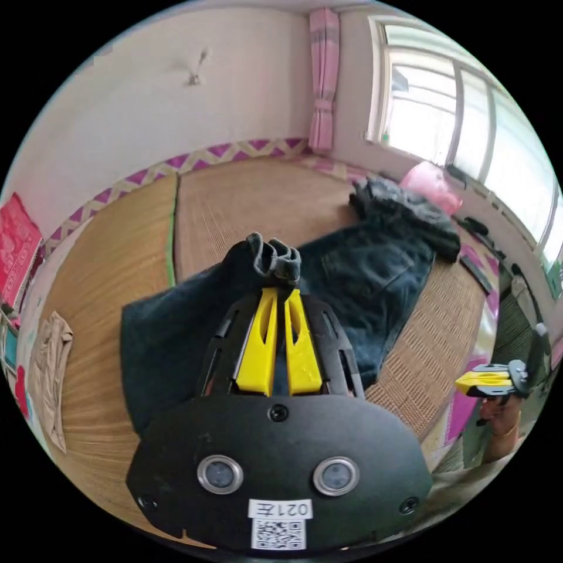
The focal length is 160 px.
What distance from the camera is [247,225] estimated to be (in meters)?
0.631

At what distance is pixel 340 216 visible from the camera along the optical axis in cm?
69.6

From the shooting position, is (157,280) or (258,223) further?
(258,223)

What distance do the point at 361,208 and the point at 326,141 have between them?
193.0 centimetres

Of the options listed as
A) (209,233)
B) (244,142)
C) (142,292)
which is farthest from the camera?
(244,142)

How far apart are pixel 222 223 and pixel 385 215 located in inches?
26.57

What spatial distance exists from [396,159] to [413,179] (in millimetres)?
876

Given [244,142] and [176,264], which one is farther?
[244,142]

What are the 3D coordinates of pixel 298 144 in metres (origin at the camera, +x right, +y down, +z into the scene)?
(0.250, -2.156, 1.953)

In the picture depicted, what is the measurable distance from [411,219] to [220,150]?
223.7 centimetres

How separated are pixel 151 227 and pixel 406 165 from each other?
229.7 cm

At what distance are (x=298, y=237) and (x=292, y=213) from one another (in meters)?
0.203

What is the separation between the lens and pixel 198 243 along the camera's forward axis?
1.824 ft

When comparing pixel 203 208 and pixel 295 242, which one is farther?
pixel 203 208

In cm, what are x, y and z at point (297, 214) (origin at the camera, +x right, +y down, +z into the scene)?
(6.8, -32.0, 69.3)

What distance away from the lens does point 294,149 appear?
1990 millimetres

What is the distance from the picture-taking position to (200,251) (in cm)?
52.8

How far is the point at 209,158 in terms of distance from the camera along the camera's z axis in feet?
5.211

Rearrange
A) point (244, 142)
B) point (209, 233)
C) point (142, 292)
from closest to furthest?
point (142, 292) < point (209, 233) < point (244, 142)

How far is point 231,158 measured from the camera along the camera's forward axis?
1716 millimetres

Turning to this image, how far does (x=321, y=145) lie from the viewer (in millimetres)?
1747

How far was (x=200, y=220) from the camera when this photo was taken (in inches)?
26.59

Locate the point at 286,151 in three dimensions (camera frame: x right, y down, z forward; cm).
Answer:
(6.1, -199.5, 196.4)
